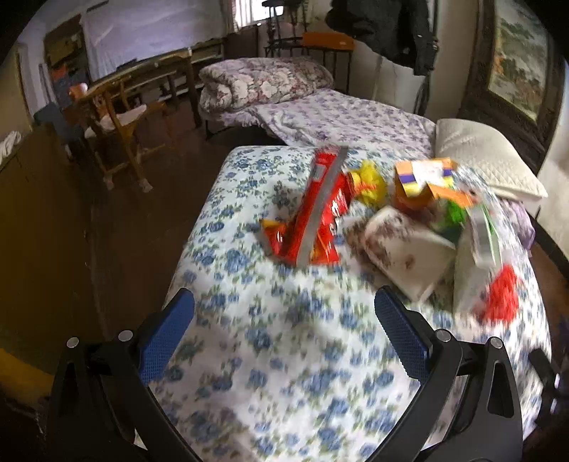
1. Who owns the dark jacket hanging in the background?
I can't tell from the photo who owns it.
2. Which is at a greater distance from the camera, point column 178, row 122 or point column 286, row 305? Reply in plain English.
Point column 178, row 122.
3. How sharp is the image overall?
Somewhat soft and blurry
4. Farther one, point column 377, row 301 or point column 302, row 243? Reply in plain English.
I'd go with point column 302, row 243.
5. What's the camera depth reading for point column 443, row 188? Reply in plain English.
It's about 7.1 in away.
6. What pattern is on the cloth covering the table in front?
It is a white cloth with a repeating print of small bluish-purple motifs.
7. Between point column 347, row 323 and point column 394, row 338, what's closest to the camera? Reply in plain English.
It looks like point column 394, row 338 is nearer.
